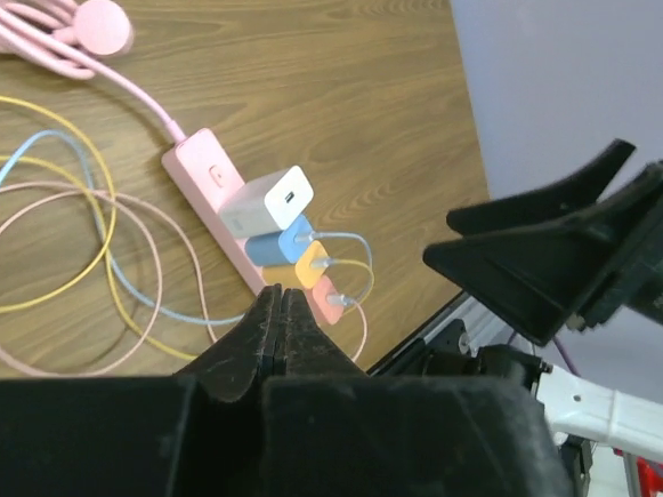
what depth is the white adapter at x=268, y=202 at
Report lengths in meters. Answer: Roughly 0.327 meters from the viewpoint.
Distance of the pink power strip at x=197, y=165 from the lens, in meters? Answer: It's roughly 0.353 meters from the lens.
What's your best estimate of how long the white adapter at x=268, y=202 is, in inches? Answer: Best guess, 3.0 inches.
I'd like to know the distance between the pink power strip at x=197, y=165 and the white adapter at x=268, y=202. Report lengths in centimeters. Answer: About 7.1 centimeters apart.
